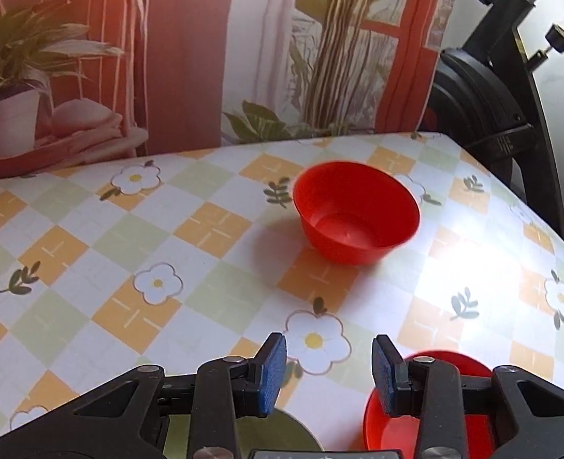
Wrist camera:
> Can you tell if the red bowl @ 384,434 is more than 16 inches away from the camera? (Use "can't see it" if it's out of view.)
nope
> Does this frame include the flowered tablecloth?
yep
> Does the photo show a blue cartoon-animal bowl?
nope
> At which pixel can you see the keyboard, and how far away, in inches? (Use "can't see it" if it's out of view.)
can't see it
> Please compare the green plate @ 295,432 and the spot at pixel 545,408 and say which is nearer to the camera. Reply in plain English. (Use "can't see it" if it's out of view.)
Looks like the spot at pixel 545,408.
